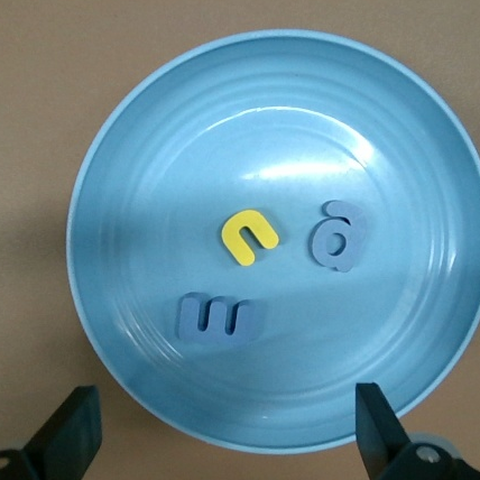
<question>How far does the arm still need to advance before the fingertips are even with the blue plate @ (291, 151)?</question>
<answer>Along the tool axis, the blue plate @ (291, 151) sits beyond the tool tip by 0.060m.</answer>
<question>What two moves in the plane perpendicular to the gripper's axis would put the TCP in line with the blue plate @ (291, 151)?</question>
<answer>The in-plane displacement from the gripper axis to the blue plate @ (291, 151) amounts to 0.028m to the right and 0.092m up.</answer>
